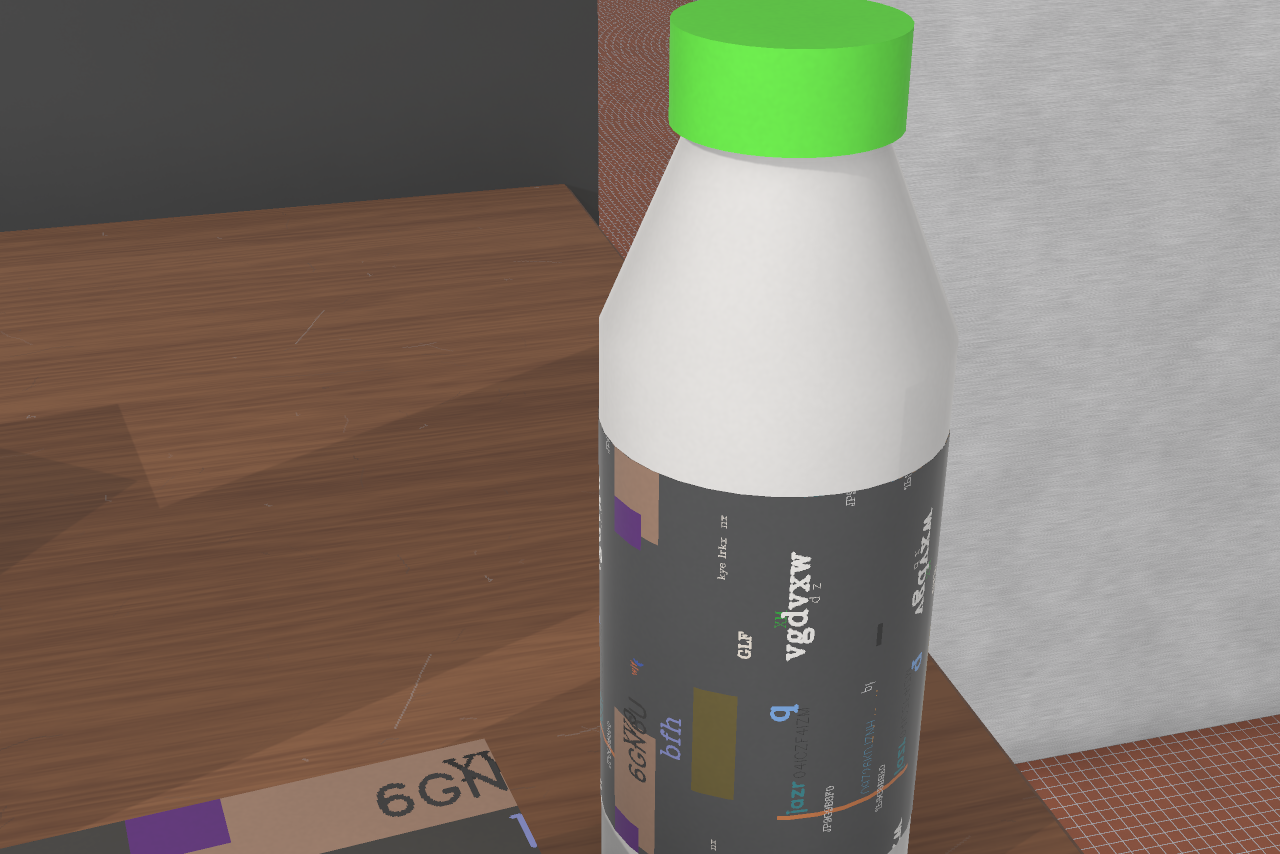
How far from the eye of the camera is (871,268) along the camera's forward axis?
0.205 meters

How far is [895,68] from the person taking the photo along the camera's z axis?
20.0 cm

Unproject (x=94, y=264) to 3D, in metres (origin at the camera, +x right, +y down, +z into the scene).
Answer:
(-0.161, -0.048, 0.496)

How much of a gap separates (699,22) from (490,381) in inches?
9.00

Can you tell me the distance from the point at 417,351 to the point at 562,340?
3.9 centimetres

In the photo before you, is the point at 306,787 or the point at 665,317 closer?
the point at 665,317

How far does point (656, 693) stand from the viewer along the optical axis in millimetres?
230

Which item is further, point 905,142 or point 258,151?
point 905,142

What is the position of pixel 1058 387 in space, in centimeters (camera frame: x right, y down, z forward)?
(32.6, -3.1, 130.7)

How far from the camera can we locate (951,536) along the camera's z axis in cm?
134.2

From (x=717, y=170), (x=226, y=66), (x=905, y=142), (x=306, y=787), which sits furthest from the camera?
(x=905, y=142)

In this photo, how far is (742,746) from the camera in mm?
227

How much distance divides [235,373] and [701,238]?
249mm

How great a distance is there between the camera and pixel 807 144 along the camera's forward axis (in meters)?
0.198

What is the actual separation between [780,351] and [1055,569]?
123.6cm

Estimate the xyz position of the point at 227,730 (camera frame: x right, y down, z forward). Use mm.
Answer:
(-73, 54, 296)

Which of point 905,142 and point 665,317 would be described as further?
point 905,142

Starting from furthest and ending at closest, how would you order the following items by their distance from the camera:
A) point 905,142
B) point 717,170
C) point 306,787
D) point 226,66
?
point 905,142 > point 226,66 > point 306,787 > point 717,170

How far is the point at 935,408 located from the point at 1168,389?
1188mm

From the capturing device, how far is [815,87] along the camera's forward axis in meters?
0.195

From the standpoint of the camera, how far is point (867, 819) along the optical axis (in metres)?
0.238

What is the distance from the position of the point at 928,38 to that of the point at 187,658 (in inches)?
36.62

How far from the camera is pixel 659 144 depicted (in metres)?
3.102
